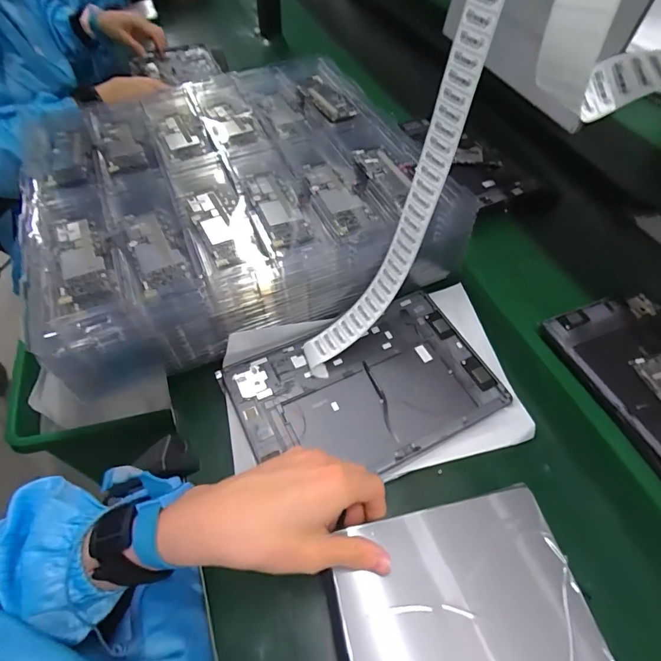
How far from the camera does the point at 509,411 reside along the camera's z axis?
0.431 meters

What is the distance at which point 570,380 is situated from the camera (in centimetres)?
45.5

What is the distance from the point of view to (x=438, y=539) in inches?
12.62

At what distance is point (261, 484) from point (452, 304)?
32.0 centimetres

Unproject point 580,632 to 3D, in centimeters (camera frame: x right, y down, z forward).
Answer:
(16.4, 19.8, 28.3)

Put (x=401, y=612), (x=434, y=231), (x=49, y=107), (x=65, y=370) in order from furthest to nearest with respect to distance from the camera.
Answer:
(x=49, y=107), (x=434, y=231), (x=65, y=370), (x=401, y=612)

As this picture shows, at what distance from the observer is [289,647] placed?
0.323 metres

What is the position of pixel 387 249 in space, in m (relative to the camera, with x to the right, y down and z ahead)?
(0.056, -0.080, 0.428)

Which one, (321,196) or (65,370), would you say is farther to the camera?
(321,196)

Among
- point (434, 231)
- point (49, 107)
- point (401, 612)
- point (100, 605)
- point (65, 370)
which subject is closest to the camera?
point (401, 612)

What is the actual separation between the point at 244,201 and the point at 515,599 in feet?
1.406

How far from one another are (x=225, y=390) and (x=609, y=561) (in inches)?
14.84

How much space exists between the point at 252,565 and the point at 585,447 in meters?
0.331

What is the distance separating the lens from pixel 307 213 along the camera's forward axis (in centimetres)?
47.0

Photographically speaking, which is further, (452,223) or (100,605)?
(452,223)

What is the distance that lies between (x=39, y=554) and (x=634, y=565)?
46.0 centimetres

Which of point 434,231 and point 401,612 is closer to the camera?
point 401,612

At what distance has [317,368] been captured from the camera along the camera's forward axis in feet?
1.485

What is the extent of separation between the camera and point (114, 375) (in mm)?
420

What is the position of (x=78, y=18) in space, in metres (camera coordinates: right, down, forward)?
(-0.480, -0.593, 0.820)

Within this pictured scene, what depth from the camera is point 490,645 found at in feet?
0.926

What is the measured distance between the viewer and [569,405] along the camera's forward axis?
0.438 meters
